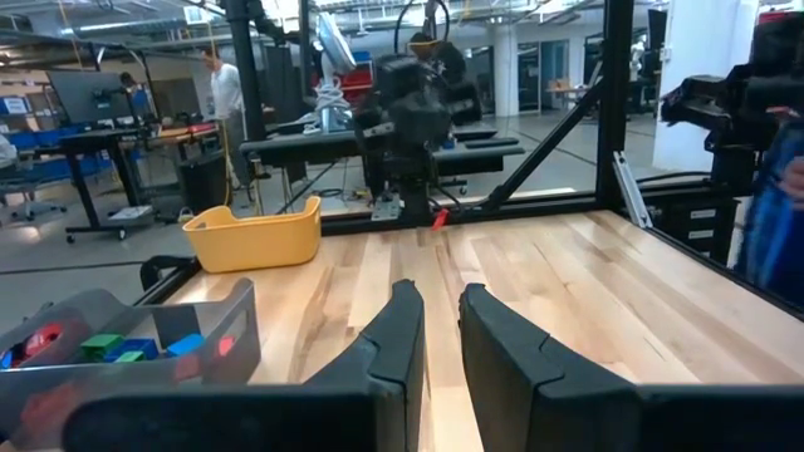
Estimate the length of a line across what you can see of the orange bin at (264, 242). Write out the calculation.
True span ≈ 19.5 cm
Edge pixels: (191, 242), (321, 229)
Apparent span = √((321 - 191)² + (242 - 229)²) = 131 px
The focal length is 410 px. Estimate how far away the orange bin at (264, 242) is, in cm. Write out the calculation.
Distance from the camera = focal length · true span / apparent span = 410 · 19.5 / 131 = 61.0 cm
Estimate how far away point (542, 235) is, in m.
0.67
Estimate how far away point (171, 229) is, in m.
4.13
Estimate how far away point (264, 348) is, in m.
0.43
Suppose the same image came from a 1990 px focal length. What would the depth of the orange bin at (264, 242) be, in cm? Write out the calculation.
Distance from the camera = focal length · true span / apparent span = 1990 · 19.5 / 131 = 296.2 cm
